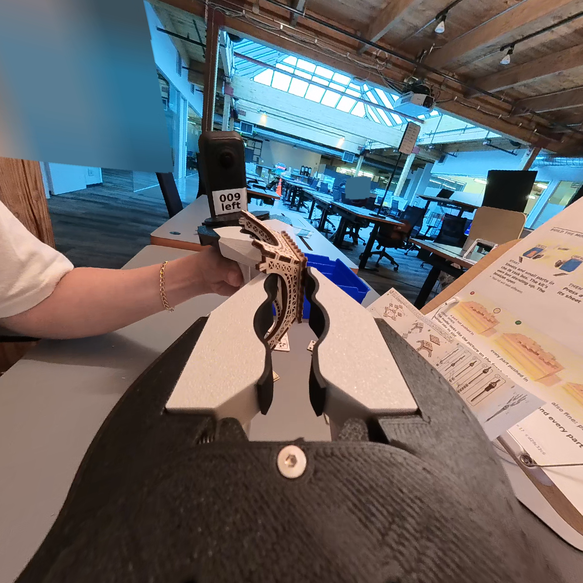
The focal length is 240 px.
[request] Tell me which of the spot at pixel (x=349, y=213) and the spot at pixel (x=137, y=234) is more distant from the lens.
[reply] spot at pixel (x=349, y=213)
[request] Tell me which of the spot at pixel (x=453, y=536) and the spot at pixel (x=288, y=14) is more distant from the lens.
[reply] spot at pixel (x=288, y=14)
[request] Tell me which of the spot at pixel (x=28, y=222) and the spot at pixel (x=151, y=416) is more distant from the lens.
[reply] spot at pixel (x=28, y=222)
